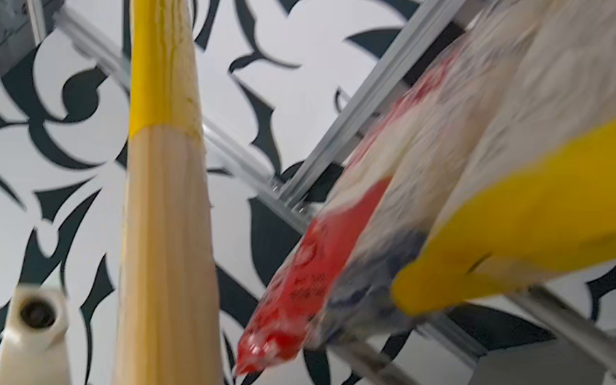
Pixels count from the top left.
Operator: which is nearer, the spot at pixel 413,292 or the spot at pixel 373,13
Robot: the spot at pixel 413,292
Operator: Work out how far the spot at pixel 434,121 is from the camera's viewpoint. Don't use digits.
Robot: two hundred seventy-four millimetres
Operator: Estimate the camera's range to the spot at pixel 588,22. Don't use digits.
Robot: one hundred eighty-five millimetres
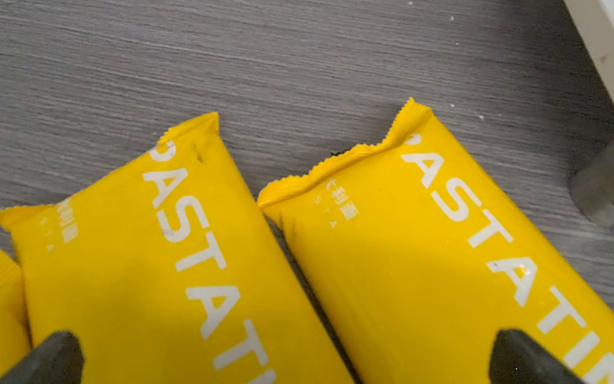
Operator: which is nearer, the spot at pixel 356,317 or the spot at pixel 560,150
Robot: the spot at pixel 356,317
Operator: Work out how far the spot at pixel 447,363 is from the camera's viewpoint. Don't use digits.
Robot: one hundred forty-seven millimetres
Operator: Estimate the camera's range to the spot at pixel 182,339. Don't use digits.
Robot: one hundred thirty-seven millimetres
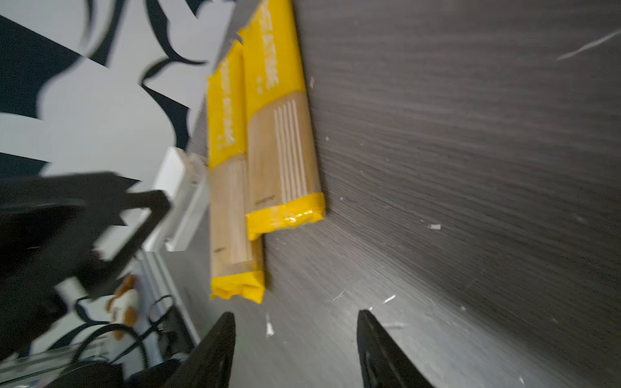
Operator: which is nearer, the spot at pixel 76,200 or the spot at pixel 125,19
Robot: the spot at pixel 76,200
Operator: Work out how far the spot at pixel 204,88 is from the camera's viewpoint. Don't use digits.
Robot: four hundred fifty-seven millimetres
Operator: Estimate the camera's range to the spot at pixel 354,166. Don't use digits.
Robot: one hundred eighty-seven millimetres
